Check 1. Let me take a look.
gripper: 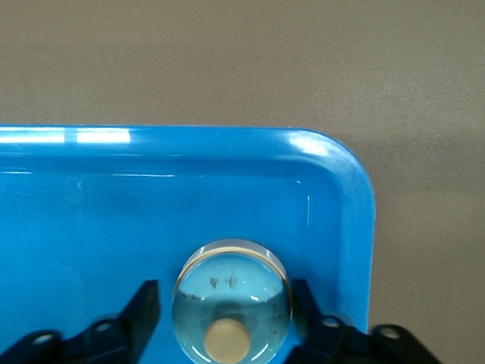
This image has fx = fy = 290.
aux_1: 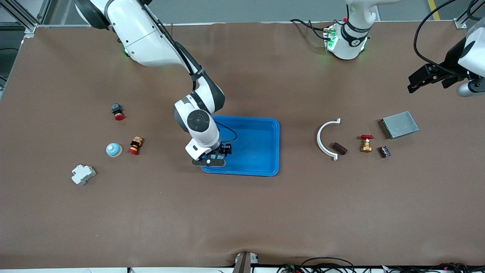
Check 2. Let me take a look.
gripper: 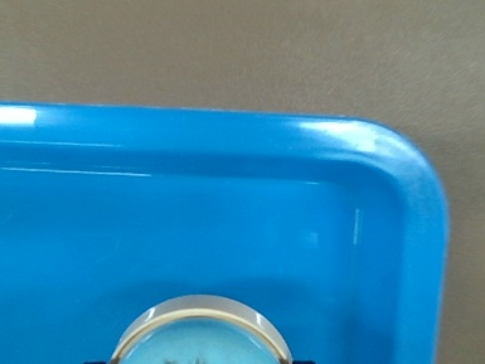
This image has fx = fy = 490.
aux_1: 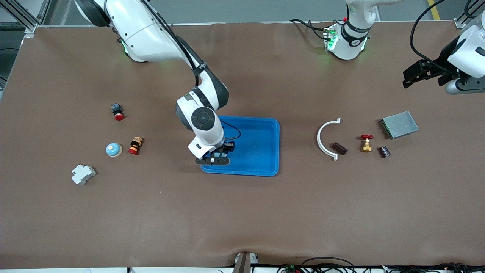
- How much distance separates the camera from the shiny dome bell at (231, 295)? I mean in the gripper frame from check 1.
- 12.9 centimeters.
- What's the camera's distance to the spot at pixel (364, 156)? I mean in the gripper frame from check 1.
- 15.7 centimeters.
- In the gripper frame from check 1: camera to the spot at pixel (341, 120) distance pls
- 15.6 centimeters.
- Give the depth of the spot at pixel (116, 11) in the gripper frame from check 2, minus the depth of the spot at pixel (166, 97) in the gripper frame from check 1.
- 3.0 centimeters.
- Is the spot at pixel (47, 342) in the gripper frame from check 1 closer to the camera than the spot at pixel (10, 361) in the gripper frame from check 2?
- Yes.
